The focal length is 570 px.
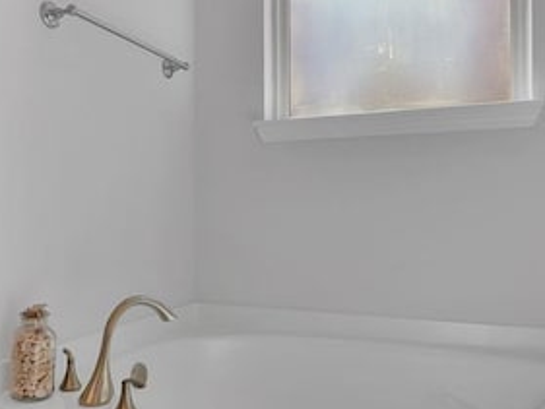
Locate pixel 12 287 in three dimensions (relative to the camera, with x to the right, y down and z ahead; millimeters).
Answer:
(-665, 213, 1410)

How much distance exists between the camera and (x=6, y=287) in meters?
1.39

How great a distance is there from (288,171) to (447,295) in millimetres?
696

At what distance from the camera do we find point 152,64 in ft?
6.60

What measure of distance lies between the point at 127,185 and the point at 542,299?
137 centimetres

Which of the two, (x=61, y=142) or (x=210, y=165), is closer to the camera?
(x=61, y=142)

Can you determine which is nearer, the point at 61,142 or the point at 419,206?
the point at 61,142

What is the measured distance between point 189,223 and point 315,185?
1.74 feet

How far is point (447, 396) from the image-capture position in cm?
174

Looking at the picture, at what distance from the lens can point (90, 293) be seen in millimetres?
1675

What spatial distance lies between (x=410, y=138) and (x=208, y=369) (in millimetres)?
1028

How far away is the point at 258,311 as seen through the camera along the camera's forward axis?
2.16 metres

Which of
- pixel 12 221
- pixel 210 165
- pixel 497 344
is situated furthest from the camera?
pixel 210 165

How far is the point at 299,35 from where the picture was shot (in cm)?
220

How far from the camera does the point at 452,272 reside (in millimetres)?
1921

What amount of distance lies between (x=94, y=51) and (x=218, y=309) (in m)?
1.07

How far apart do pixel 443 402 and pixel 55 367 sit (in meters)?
1.12

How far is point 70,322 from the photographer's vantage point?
62.5 inches

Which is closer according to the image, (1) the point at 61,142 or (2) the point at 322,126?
(1) the point at 61,142

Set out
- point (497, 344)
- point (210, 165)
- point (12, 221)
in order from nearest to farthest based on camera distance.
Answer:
point (12, 221), point (497, 344), point (210, 165)

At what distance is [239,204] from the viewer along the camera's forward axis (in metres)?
2.20

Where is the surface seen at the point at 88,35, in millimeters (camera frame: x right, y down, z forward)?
(-564, -511, 1700)

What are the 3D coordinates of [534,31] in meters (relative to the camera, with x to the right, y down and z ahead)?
(0.81, -0.54, 1.86)
